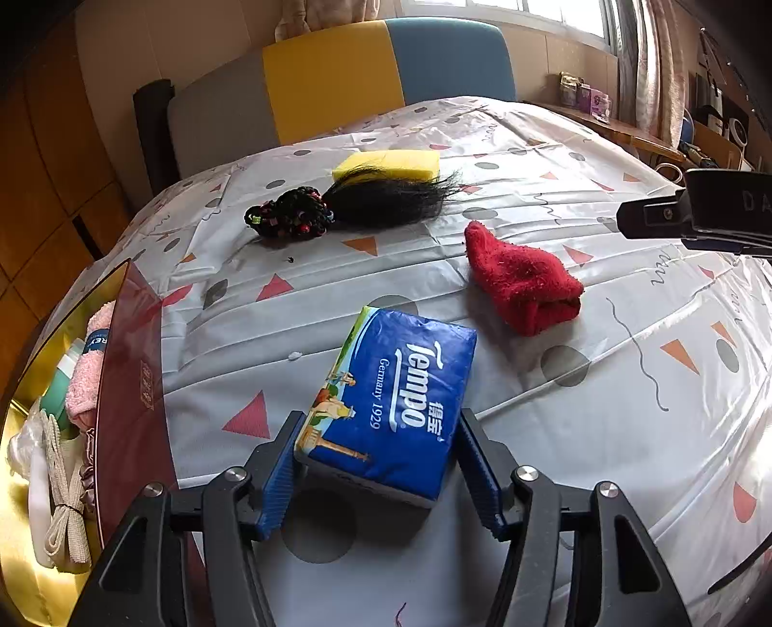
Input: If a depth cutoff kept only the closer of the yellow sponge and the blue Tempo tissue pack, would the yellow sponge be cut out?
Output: yes
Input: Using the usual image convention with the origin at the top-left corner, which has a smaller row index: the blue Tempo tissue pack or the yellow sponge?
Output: the yellow sponge
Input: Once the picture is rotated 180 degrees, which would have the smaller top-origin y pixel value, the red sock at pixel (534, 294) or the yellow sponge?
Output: the red sock
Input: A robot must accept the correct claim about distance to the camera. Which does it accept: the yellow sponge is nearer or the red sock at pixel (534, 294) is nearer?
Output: the red sock is nearer
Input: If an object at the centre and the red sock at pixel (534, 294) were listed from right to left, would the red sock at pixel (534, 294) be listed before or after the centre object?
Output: before
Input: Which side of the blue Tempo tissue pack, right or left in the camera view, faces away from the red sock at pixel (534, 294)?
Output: left
